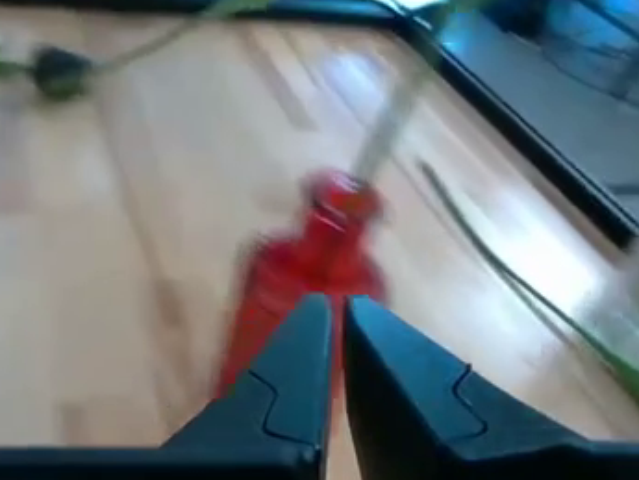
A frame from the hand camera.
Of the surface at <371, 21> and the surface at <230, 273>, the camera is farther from the surface at <371, 21>.
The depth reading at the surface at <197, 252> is 14 in.
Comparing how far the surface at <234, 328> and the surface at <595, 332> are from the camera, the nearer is the surface at <234, 328>.
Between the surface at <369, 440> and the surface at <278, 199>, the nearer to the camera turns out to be the surface at <369, 440>.
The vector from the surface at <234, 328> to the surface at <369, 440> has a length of 6 in.
